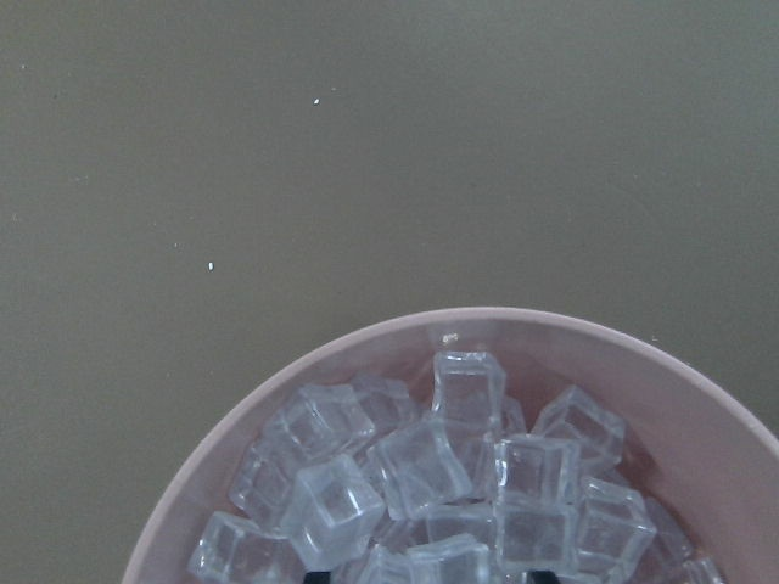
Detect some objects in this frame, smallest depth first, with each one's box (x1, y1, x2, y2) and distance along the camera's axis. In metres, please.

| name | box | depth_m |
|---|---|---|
| clear plastic ice cube | [281, 454, 386, 572] | 0.161 |
| clear plastic ice cube | [187, 512, 306, 584] | 0.170 |
| clear plastic ice cube | [372, 513, 428, 552] | 0.171 |
| clear plastic ice cube | [366, 419, 472, 521] | 0.172 |
| clear plastic ice cube | [229, 438, 302, 537] | 0.172 |
| clear plastic ice cube | [263, 384, 376, 465] | 0.174 |
| clear plastic ice cube | [425, 502, 497, 549] | 0.175 |
| clear plastic ice cube | [494, 501, 577, 573] | 0.177 |
| pink bowl | [122, 308, 779, 584] | 0.177 |
| clear plastic ice cube | [432, 352, 505, 434] | 0.180 |
| clear plastic ice cube | [494, 434, 581, 505] | 0.181 |
| clear plastic ice cube | [576, 478, 656, 584] | 0.183 |
| clear plastic ice cube | [351, 372, 421, 440] | 0.185 |
| clear plastic ice cube | [531, 386, 626, 476] | 0.189 |
| clear plastic ice cube | [501, 395, 527, 436] | 0.193 |
| clear plastic ice cube | [629, 498, 694, 584] | 0.195 |

